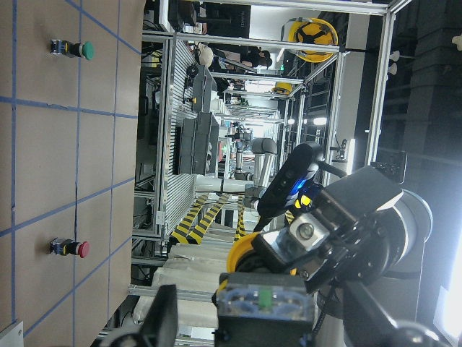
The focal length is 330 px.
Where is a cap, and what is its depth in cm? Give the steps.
Location: (87, 50)
Endpoints: (88, 41), (88, 59)
Size in the image = 59 - 41 = 18 px
Real size: about 3.7 cm
Depth = focal length * real size / size in the image = 330 * 3.7 / 18 = 67.8 cm
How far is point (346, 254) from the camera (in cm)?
22.6
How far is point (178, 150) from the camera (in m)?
2.248
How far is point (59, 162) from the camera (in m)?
0.778
